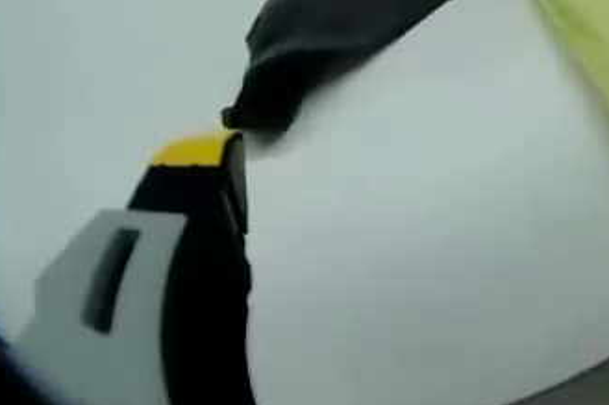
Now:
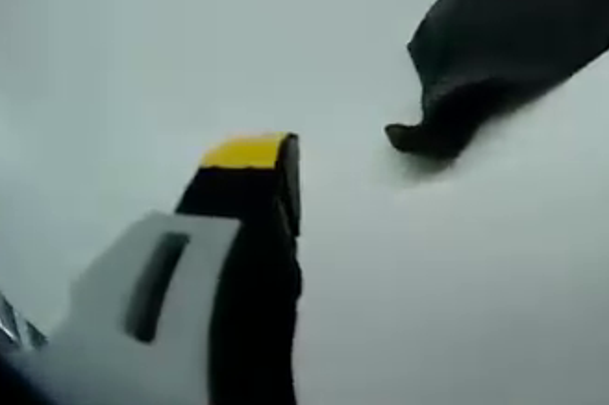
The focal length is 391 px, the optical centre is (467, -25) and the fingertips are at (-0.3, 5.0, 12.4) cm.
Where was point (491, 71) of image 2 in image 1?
[309, 46]
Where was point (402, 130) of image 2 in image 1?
[230, 111]
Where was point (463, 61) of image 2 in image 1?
[281, 42]
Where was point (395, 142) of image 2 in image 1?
[228, 123]
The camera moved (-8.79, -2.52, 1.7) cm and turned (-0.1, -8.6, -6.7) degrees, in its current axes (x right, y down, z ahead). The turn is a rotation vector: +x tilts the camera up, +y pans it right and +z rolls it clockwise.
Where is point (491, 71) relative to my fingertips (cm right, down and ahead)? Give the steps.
In image 1: (309, 46)
Lens distortion: too large to triangulate
Estimated depth ≈ 23.6 cm
Right of the camera = (x - centre x) · depth / focal length = (491 - 467) · 23.6 / 391 = 1.4 cm
Down from the camera = (y - centre y) · depth / focal length = (71 - (-25)) · 23.6 / 391 = 5.8 cm
Offset = (right, down, depth) - fingertips = (1.4, 5.8, 23.6) - (-0.3, 5.0, 12.4) = (1.7, 0.8, 11.2) cm
Between the fingers? no
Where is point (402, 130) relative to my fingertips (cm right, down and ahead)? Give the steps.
In image 1: (230, 111)
Lens distortion: too large to triangulate
Estimated depth ≈ 20.4 cm
Right of the camera ≈ -3.6 cm
Down from the camera ≈ 8.6 cm
Offset = (right, down, depth) - fingertips = (-3.6, 8.6, 20.4) - (-0.3, 5.0, 12.4) = (-3.3, 3.6, 8.0) cm
Between the fingers? no
